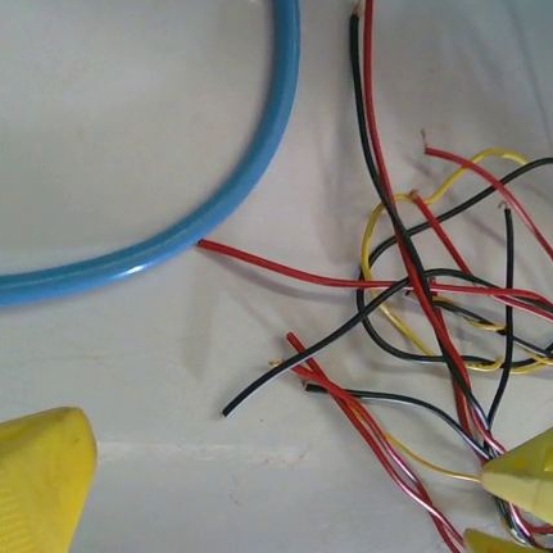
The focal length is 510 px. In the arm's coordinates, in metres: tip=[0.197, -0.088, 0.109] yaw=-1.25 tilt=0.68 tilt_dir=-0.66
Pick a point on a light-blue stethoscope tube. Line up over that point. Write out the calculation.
Light-blue stethoscope tube: at (268, 130)
Where the gripper would land: (183, 327)
Error right in the picture ≈ 0.031 m
Error up in the picture ≈ 0.068 m
Picture right, in the arm's axes = (cos(yaw), sin(yaw)) = (cos(-1.25), sin(-1.25)) = (0.315, -0.949)
Picture up, in the arm's axes = (-sin(yaw), cos(yaw)) = (0.949, 0.315)
Move = error right × picture right + error up × picture up = 0.031 × (0.315, -0.949) + 0.068 × (0.949, 0.315) = (0.074, -0.008) m
Goal = tip + move = (0.197, -0.088) + (0.074, -0.008) = (0.271, -0.096) m
Length of the move = √(0.074² + (-0.008)²) = 0.074 m
Lined up to begin with (within 0.02 m)? 0.074 ≥ 0.02, so no
